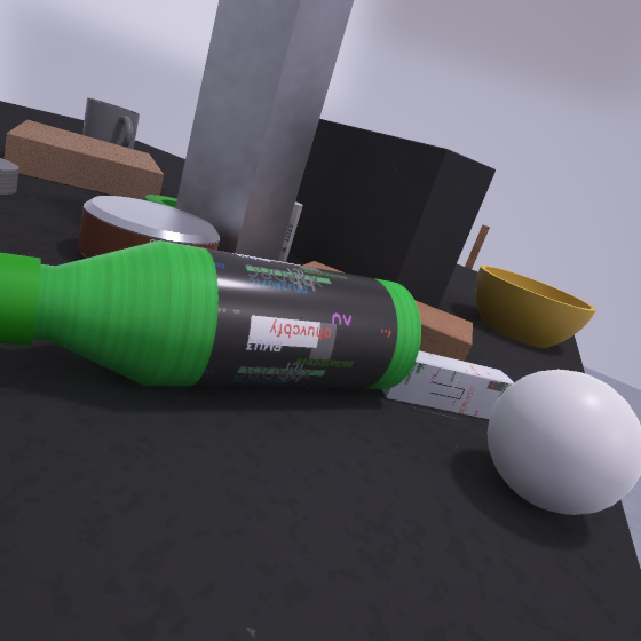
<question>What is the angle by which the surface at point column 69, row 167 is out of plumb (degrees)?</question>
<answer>0</answer>
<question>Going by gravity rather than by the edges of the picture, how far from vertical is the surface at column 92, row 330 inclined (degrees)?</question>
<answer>2</answer>
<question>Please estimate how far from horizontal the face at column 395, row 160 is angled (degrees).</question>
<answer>90</answer>
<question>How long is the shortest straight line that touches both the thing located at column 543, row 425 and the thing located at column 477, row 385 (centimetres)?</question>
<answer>3.1</answer>
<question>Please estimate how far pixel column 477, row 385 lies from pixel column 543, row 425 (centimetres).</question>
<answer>7.6</answer>
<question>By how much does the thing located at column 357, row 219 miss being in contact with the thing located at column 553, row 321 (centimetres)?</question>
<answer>6.5</answer>
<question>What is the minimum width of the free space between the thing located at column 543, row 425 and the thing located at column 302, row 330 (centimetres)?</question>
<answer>4.0</answer>
